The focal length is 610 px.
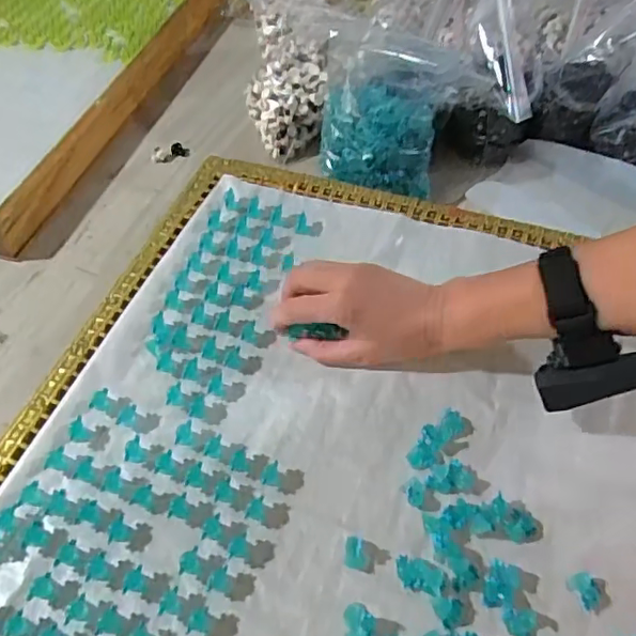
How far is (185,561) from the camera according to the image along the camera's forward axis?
0.385 metres

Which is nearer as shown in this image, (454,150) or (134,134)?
(454,150)

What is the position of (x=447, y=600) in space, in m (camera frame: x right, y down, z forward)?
(0.079, 0.173, 0.377)

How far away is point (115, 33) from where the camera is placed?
0.790 m

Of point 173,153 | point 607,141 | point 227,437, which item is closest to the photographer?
point 227,437

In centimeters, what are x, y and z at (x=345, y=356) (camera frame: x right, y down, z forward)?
(2.0, 2.8, 45.5)

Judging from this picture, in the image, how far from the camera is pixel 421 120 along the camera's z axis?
58.9cm

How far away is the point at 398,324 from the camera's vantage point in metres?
0.429

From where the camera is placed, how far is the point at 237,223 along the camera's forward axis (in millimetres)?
546

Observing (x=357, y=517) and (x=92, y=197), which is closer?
(x=357, y=517)

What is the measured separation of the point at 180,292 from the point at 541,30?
50.3 cm

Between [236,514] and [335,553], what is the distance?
2.78 inches

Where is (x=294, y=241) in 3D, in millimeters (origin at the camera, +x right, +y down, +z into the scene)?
(-22, -69, 537)

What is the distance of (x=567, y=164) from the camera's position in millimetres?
619

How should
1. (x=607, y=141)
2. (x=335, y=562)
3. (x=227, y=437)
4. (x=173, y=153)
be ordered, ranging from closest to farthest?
(x=335, y=562) → (x=227, y=437) → (x=607, y=141) → (x=173, y=153)

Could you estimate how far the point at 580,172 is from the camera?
2.006 feet

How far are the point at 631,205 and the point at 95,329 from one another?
0.501 m

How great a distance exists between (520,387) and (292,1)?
1.463 feet

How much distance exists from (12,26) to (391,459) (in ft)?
2.594

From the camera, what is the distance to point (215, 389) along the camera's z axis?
0.464 m

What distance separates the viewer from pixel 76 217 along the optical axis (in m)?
0.639

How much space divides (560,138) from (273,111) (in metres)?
0.300

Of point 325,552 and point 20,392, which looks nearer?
point 325,552
